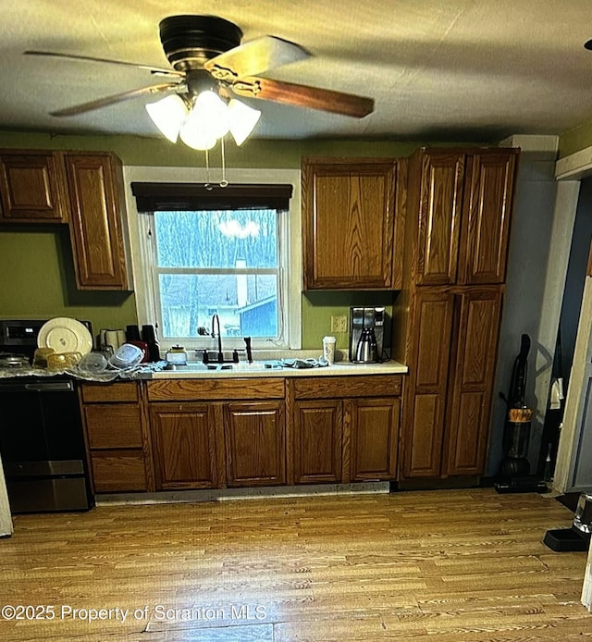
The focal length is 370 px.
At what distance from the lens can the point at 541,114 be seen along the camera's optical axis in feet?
6.93

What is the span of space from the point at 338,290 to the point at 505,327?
4.01 feet

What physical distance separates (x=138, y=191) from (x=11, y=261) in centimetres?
104

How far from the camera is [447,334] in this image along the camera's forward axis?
2402 mm

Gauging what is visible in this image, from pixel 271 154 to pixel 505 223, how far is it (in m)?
1.60

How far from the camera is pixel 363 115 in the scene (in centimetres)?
135

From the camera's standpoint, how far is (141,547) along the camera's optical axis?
2113 mm

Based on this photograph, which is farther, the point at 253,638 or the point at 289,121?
the point at 289,121

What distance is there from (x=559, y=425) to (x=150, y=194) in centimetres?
339

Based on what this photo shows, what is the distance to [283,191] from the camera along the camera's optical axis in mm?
2578

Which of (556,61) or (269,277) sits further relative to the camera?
(269,277)

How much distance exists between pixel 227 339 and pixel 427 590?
1.95 meters

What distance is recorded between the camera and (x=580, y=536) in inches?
82.6

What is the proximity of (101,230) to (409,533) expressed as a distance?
270 cm

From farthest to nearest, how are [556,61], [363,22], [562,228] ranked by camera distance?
1. [562,228]
2. [556,61]
3. [363,22]

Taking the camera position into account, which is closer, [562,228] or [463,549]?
[463,549]

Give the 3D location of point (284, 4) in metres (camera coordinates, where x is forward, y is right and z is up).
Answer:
(1.21, -0.04, 1.04)

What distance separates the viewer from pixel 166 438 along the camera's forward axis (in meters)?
2.42

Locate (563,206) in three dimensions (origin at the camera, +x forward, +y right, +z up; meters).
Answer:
(2.50, 1.81, 0.77)

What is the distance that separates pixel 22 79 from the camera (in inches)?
67.4

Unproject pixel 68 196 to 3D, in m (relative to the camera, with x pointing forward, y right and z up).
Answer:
(2.33, -1.43, 0.79)

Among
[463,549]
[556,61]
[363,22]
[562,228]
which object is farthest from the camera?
[562,228]

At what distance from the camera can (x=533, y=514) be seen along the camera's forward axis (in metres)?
2.38
